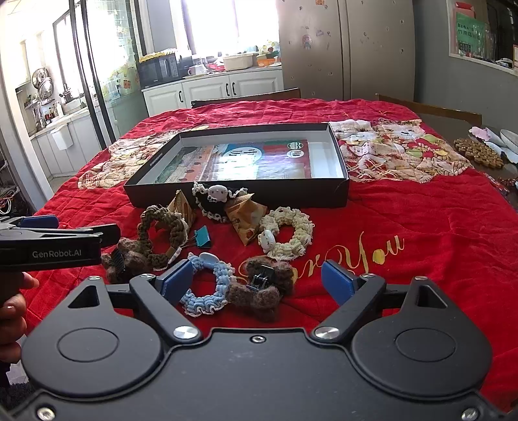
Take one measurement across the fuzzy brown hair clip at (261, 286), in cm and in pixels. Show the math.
Actual span ~ 4.2 cm
Edge pixels: (249, 308), (276, 261)
Apparent span = sqrt((276 - 249)**2 + (308 - 261)**2) = 54 px
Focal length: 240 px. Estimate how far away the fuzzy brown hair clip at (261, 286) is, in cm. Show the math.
Distance = focal length * actual span / apparent span = 240 * 4.2 / 54 = 18.7 cm
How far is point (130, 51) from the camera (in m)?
1.841
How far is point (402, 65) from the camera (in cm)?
117.1
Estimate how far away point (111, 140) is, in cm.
179.1
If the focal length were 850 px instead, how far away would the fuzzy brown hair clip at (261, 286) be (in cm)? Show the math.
Distance = focal length * actual span / apparent span = 850 * 4.2 / 54 = 66.1 cm
